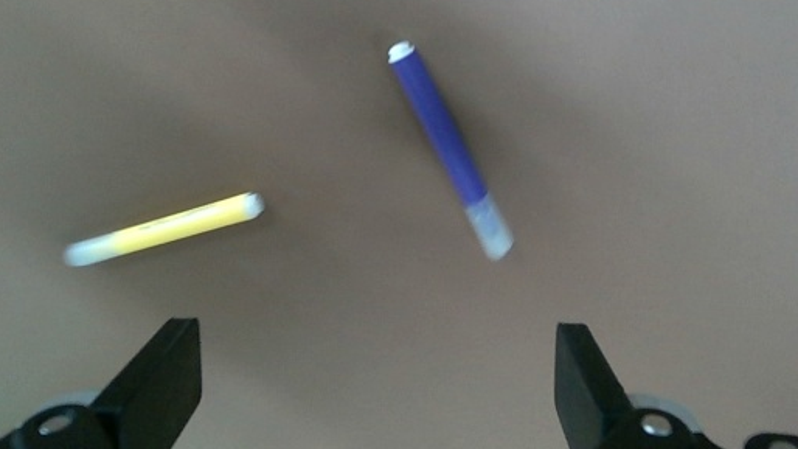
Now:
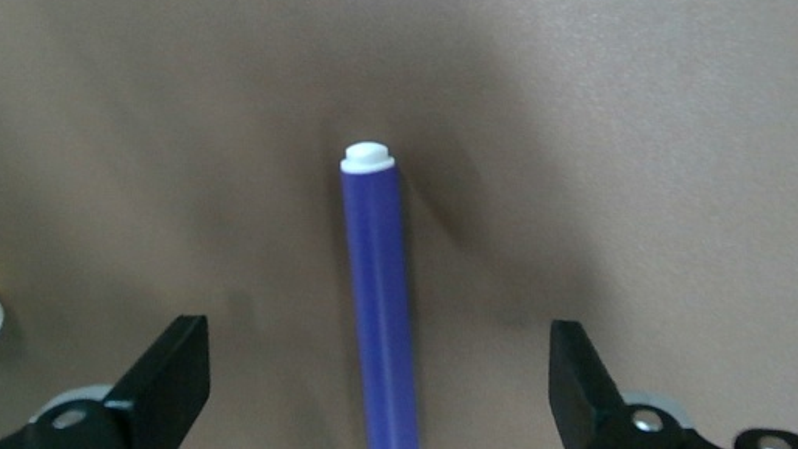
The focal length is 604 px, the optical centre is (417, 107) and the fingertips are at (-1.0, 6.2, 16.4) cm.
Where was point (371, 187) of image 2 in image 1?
[408, 67]
